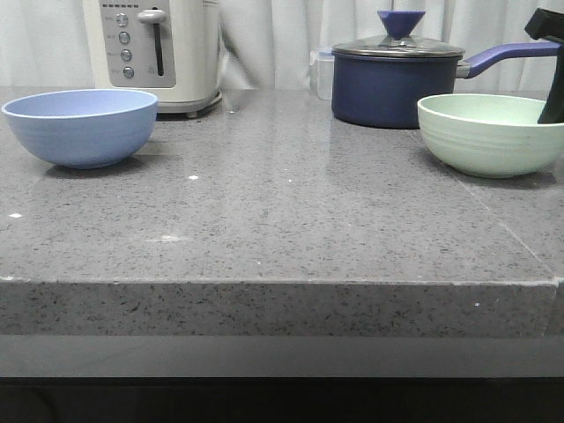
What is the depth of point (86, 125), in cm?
35.9
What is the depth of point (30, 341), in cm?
28.3
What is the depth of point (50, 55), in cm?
80.8
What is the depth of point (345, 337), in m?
0.28
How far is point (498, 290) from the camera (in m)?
0.24
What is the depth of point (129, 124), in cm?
38.2
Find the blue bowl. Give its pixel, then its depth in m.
(69, 128), 0.356 m
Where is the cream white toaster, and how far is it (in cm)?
(168, 50), 54.3 cm
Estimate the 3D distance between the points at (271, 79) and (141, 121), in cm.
51.1
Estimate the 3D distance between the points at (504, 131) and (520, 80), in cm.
59.4
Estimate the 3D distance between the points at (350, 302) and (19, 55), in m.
0.85
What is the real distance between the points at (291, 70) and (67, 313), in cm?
66.1
